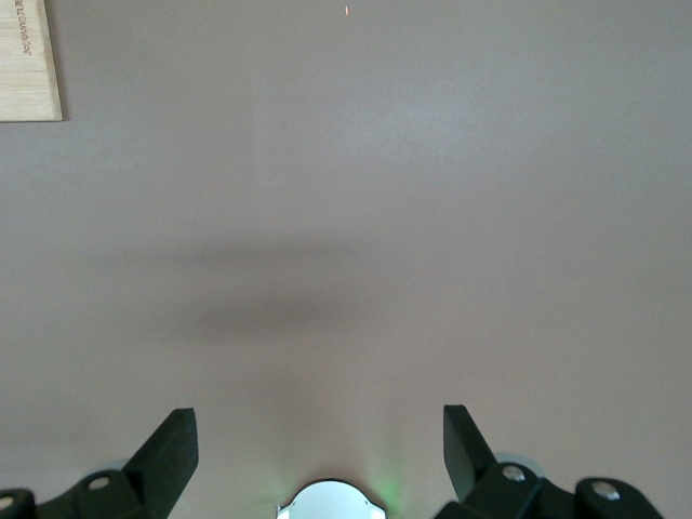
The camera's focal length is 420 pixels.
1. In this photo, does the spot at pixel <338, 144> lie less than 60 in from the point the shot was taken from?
Yes.
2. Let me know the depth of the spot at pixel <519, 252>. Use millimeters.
~631 mm.
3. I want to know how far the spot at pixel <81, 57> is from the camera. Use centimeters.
~59.0 cm.
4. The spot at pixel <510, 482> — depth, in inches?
~3.9 in.
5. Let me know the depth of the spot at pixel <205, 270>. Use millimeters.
~651 mm.
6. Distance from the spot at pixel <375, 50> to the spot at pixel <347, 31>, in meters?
~0.046 m.
